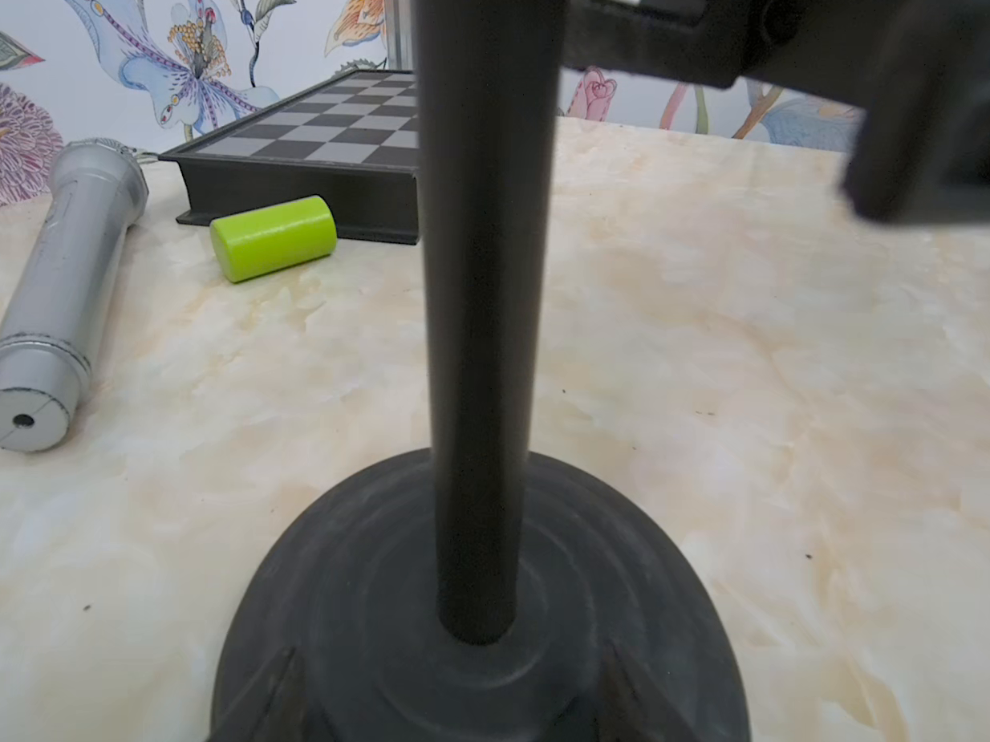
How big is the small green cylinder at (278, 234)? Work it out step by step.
True span ≈ 6.0 cm
Edge pixels: (216, 254), (332, 218)
Apparent span = √((332 − 216)² + (254 − 218)²) = 121 px
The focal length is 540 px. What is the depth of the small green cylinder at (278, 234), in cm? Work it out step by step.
Distance = focal length × true span / apparent span = 540 × 6.0 / 121 = 26.8 cm
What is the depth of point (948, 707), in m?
0.119
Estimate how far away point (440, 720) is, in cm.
9.3
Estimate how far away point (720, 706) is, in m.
0.098
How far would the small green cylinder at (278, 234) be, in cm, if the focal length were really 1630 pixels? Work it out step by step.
Distance = focal length × true span / apparent span = 1630 × 6.0 / 121 = 80.8 cm
